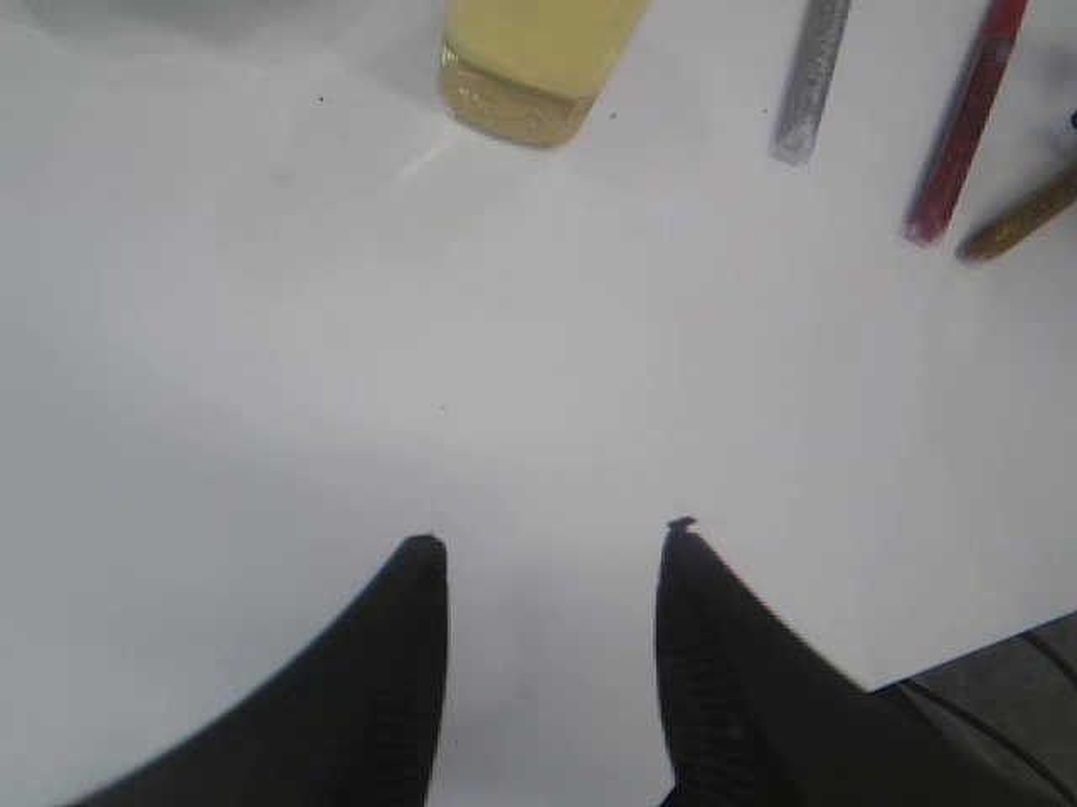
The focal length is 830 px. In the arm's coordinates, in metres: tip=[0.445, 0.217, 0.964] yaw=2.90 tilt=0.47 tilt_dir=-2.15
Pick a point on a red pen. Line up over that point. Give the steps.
Red pen: at (951, 163)
Spot straight below the gripper: (457, 498)
Error right in the picture: about 0.207 m
Error up in the picture: about 0.143 m
Picture right, in the arm's axes = (cos(yaw), sin(yaw)) = (cos(2.90), sin(2.90)) = (-0.971, 0.239)
Picture up, in the arm's axes = (-sin(yaw), cos(yaw)) = (-0.239, -0.971)
Move = error right * picture right + error up * picture up = 0.207 * (-0.971, 0.239) + 0.143 * (-0.239, -0.971) = (-0.235, -0.089) m
New position = tip + move = (0.445, 0.217) + (-0.235, -0.089) = (0.210, 0.128) m
Distance to move = sqrt((-0.235)^2 + (-0.089)^2) = 0.251 m
Already lined up (within 0.02 m)? 0.251 >= 0.02, so no
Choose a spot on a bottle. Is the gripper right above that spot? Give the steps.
Bottle: at (525, 63)
Spot straight below the gripper: (457, 498)
Error right in the picture: about 0.016 m
Error up in the picture: about 0.148 m
Picture right, in the arm's axes = (cos(yaw), sin(yaw)) = (cos(2.90), sin(2.90)) = (-0.971, 0.239)
Picture up, in the arm's axes = (-sin(yaw), cos(yaw)) = (-0.239, -0.971)
Move = error right * picture right + error up * picture up = 0.016 * (-0.971, 0.239) + 0.148 * (-0.239, -0.971) = (-0.051, -0.140) m
New position = tip + move = (0.445, 0.217) + (-0.051, -0.140) = (0.394, 0.077) m
Distance to move = sqrt((-0.051)^2 + (-0.140)^2) = 0.149 m
Lined up (within 0.02 m)? 0.149 >= 0.02, so no
